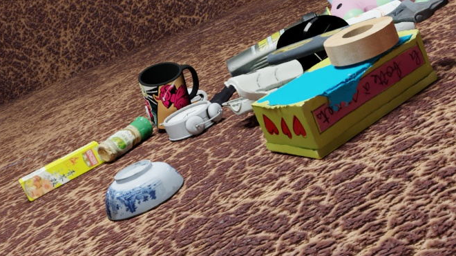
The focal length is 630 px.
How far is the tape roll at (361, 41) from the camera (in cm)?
81.6
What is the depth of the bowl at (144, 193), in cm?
85.7
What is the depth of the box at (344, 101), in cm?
82.7
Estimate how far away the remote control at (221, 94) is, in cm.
125.7
